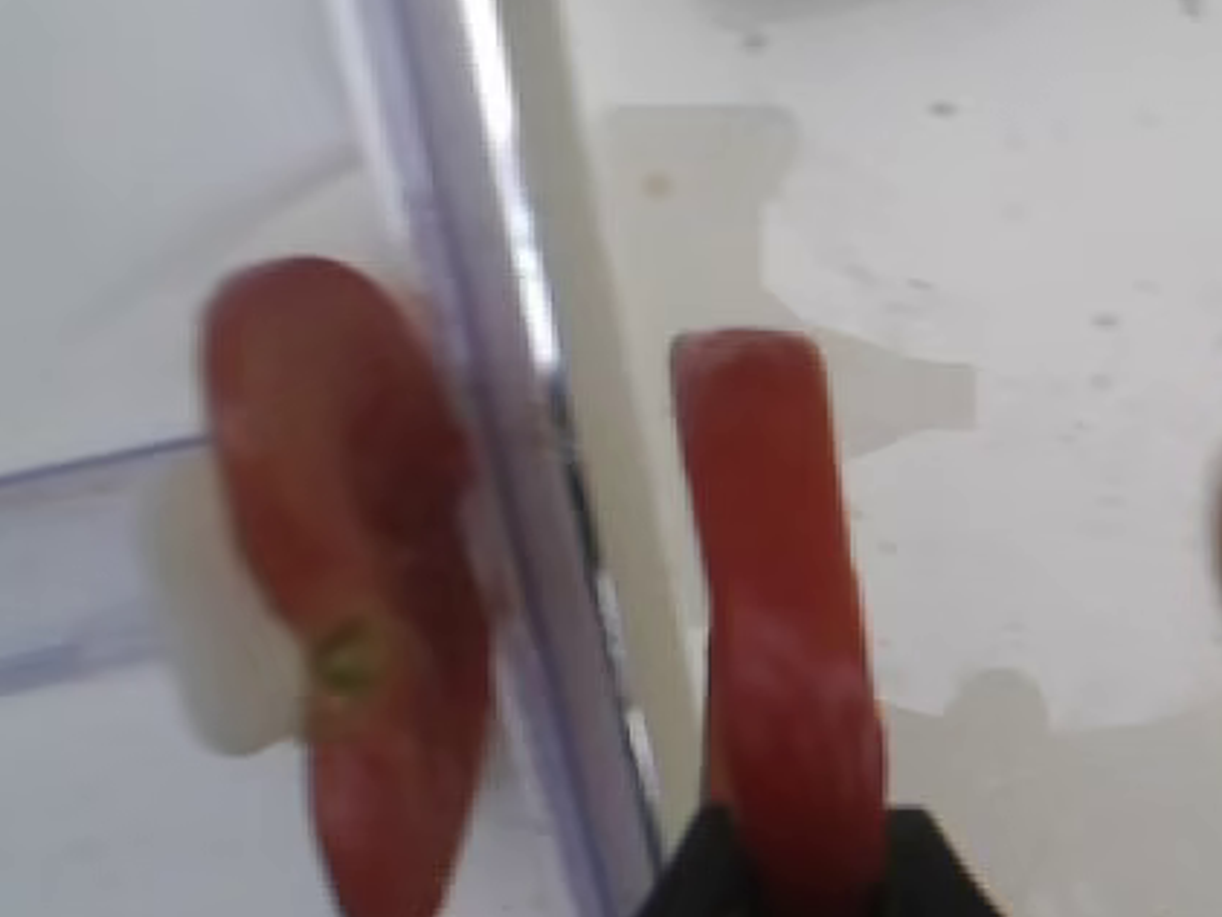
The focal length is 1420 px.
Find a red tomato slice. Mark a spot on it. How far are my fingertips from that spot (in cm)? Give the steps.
Where the fingertips would meet: pixel (819, 911), depth ≈ 12.1 cm
Red tomato slice: pixel (335, 439), depth ≈ 17.7 cm
Ahead = object depth - fingertip depth = 17.7 - 12.1 = 5.6 cm
Right of the fingertips ≈ -6.0 cm
Down from the fingertips ≈ -4.6 cm
Total distance = sqrt(ahead^2 + right^2 + down^2) = sqrt(5.6^2 + (-6.0)^2 + (-4.6)^2) = 9.4 cm
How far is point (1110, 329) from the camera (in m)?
0.231
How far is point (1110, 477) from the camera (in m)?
0.238
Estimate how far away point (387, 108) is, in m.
0.214
